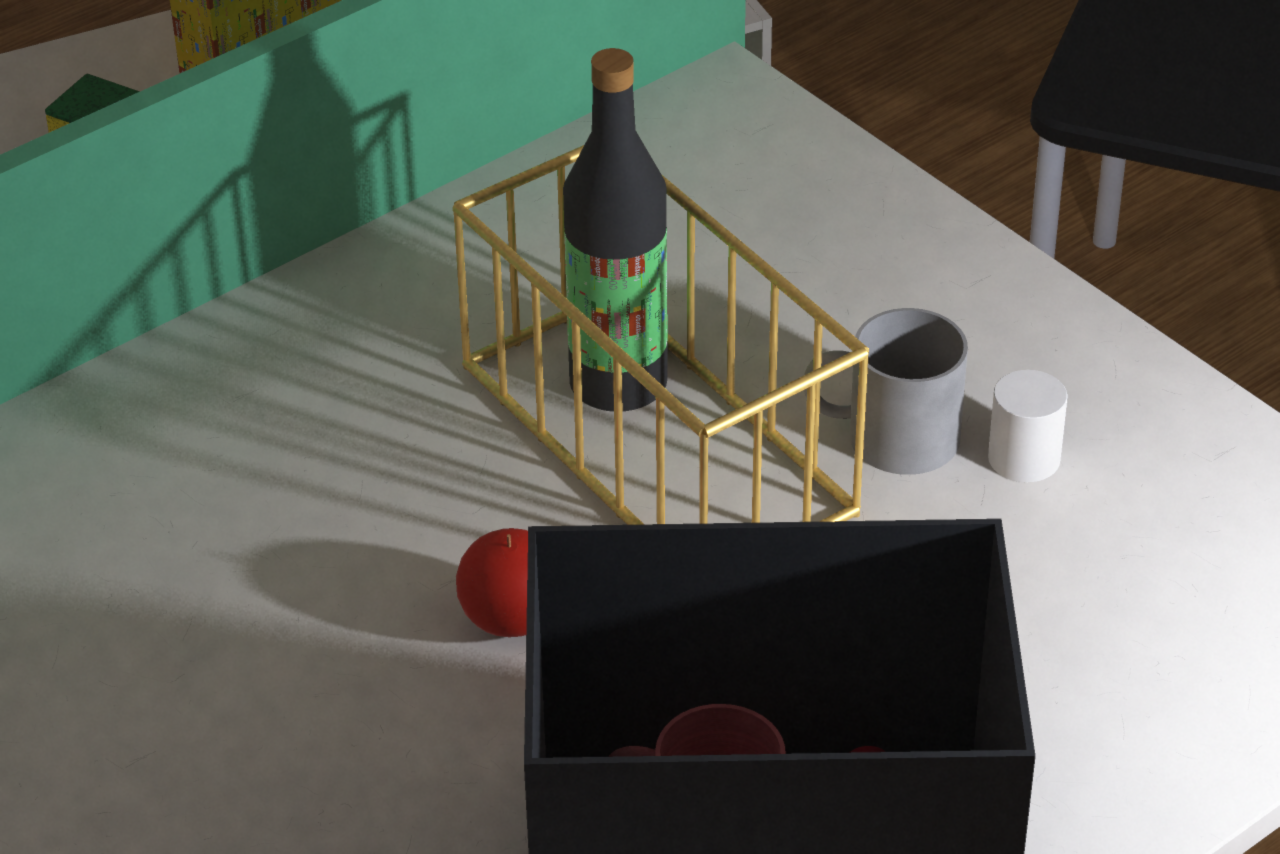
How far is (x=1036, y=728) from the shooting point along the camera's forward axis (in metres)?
2.130

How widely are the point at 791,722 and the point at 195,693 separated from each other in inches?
16.47

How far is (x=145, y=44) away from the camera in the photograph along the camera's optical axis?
2971 mm

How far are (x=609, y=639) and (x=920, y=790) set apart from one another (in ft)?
0.910

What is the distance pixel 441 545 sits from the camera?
226.8 centimetres

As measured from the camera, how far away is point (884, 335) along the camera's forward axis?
2.328 metres

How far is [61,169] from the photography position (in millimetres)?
2301

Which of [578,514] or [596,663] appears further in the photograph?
[578,514]

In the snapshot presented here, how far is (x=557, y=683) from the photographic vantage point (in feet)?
6.752

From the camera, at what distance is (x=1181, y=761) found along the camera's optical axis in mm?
2107

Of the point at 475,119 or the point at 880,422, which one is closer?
the point at 880,422

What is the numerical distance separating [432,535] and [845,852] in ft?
1.696

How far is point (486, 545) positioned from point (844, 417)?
1.060 feet

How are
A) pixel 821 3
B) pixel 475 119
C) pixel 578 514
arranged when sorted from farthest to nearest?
pixel 821 3
pixel 475 119
pixel 578 514

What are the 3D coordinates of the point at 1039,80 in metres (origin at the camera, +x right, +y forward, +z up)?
(0.520, 4.037, 0.451)

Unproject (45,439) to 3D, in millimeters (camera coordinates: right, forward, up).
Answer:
(-451, 2357, -9)

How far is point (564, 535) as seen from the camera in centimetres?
196.6
